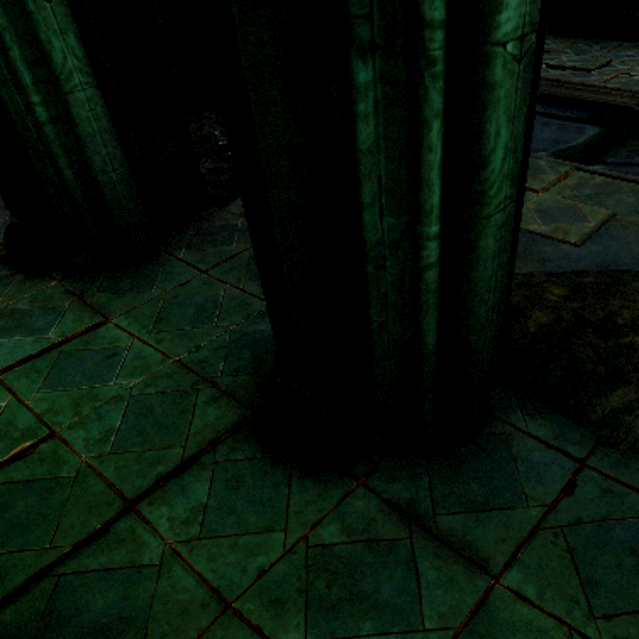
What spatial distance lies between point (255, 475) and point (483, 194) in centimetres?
174

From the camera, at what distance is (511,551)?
2209 millimetres

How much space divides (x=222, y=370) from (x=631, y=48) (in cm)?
1057

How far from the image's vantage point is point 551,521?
229cm

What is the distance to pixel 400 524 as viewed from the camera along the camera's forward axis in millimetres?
2370

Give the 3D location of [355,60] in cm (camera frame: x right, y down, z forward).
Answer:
(12, -78, 179)

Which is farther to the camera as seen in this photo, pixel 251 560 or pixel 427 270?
pixel 251 560

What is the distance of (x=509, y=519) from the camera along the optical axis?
234 cm

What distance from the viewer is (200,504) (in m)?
2.65

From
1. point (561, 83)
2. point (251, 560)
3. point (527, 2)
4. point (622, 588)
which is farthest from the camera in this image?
point (561, 83)

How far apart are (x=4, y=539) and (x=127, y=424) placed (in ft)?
2.61

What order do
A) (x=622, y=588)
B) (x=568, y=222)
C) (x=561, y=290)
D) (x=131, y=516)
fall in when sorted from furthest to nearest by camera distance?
(x=568, y=222) → (x=561, y=290) → (x=131, y=516) → (x=622, y=588)

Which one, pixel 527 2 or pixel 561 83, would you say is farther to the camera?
pixel 561 83

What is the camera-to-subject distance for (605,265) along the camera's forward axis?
4289 millimetres

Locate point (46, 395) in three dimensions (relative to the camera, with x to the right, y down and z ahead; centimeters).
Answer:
(-164, 49, 350)

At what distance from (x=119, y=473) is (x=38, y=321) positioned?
1.80 m

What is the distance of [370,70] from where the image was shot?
71.4 inches

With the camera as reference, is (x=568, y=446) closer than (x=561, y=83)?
Yes

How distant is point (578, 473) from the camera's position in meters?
2.49

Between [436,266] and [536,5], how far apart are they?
2.80 ft

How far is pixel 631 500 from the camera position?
7.57 feet

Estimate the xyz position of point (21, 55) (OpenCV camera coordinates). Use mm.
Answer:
(-1811, -1592, 3906)

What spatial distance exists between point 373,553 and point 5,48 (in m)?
3.76
